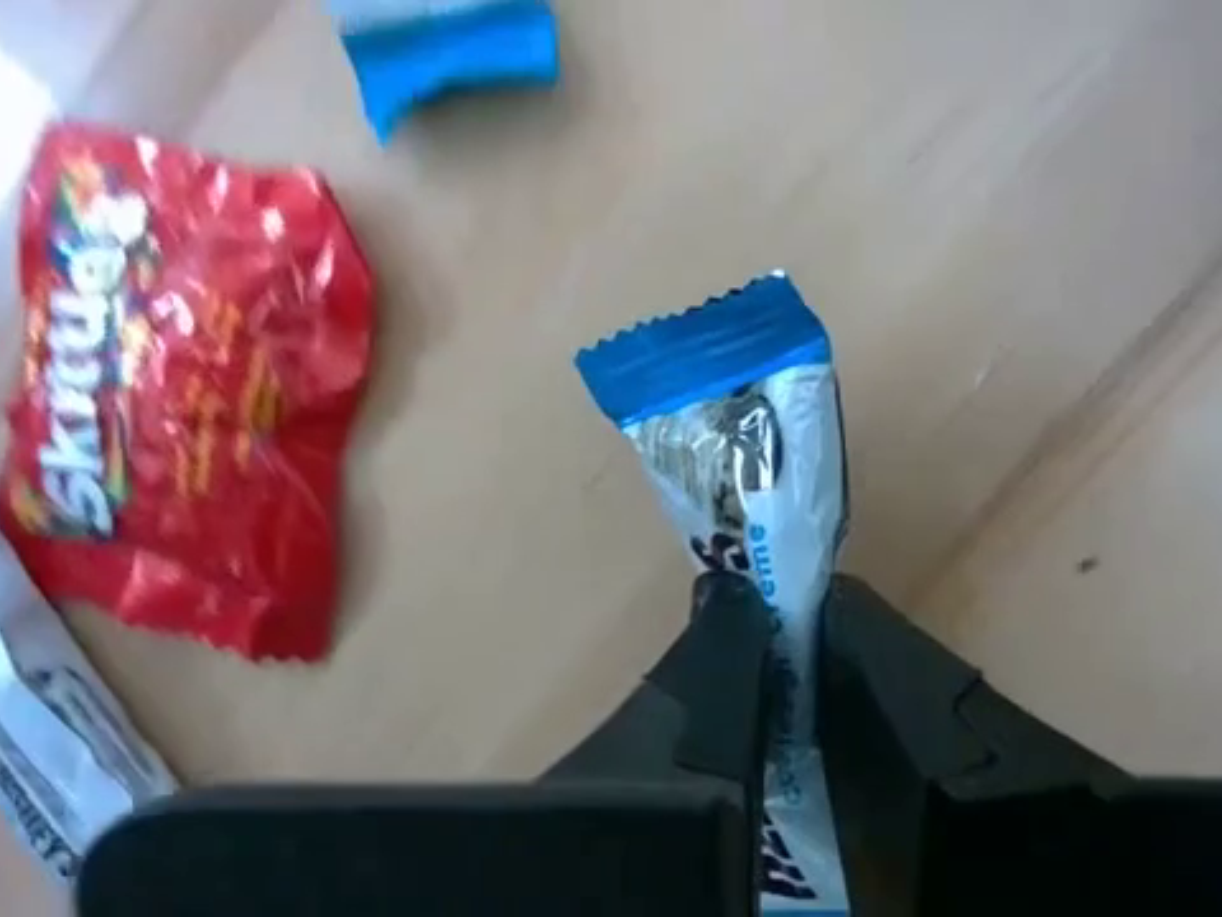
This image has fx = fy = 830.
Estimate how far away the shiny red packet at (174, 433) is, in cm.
14.0
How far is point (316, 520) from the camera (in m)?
0.137
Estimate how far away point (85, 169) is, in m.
0.139
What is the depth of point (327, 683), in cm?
14.4
